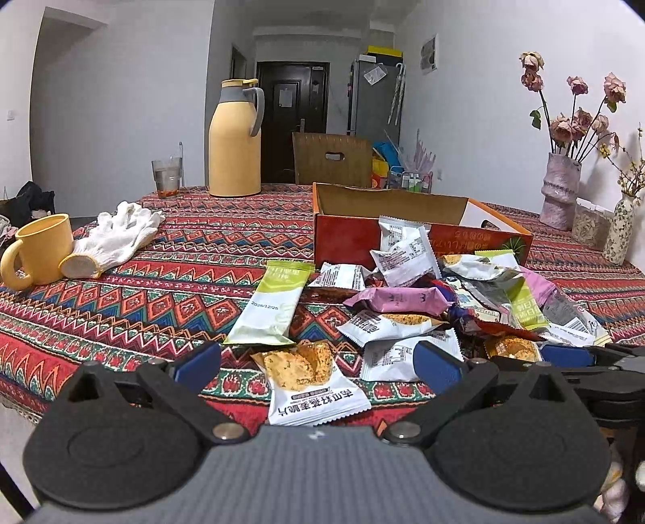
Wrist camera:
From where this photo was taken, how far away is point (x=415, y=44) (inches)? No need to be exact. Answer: The depth is 88 inches.
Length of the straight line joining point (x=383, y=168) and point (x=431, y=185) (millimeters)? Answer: Estimated: 665 millimeters.
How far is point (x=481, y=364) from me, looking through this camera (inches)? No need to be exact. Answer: 4 inches from the camera.
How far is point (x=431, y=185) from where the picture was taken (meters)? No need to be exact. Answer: It's roughly 2.18 meters from the lens.
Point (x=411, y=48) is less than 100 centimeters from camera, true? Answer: no
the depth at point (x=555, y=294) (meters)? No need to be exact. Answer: It's roughly 0.29 meters from the lens.
